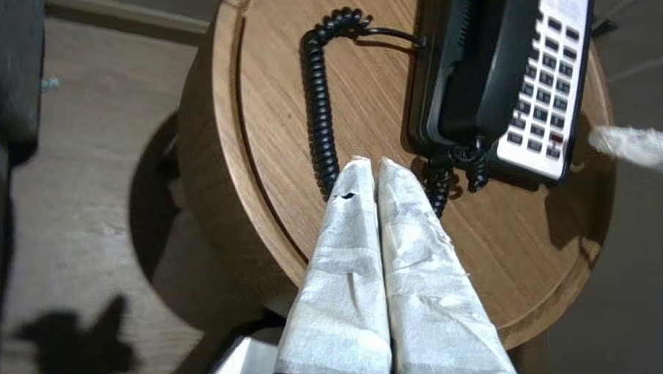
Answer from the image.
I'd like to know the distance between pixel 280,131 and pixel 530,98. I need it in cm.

~21.3cm

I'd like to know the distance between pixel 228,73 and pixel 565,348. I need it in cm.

~113.6cm

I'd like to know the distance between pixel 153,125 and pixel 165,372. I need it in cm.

~45.3cm

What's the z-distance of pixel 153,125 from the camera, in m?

Its depth is about 0.890m.

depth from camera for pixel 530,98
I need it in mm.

Around 394mm.

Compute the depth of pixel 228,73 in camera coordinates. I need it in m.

It's roughly 0.318m from the lens.

